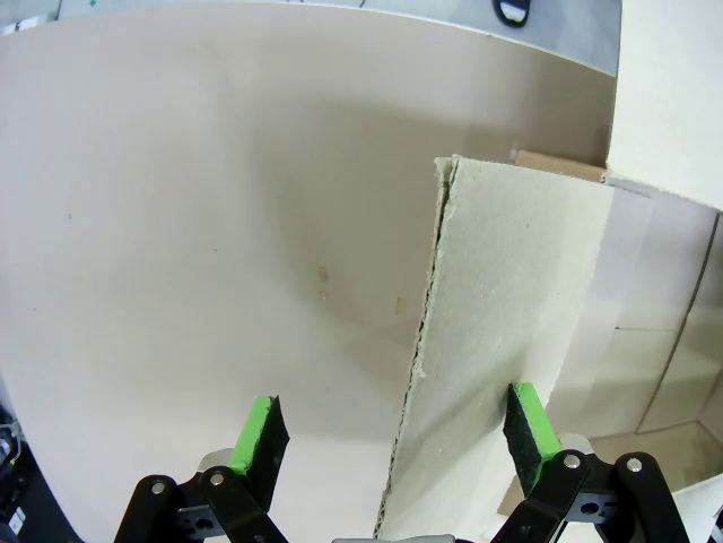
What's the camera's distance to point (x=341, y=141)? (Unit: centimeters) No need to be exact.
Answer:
24 centimeters
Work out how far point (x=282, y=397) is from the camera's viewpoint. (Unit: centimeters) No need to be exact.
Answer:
30 centimeters
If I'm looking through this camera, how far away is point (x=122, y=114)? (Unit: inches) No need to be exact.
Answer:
9 inches
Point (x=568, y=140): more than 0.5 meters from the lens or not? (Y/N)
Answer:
N
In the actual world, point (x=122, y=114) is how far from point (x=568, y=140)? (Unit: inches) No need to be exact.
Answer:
12 inches
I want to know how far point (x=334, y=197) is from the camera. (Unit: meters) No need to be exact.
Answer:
0.25 meters
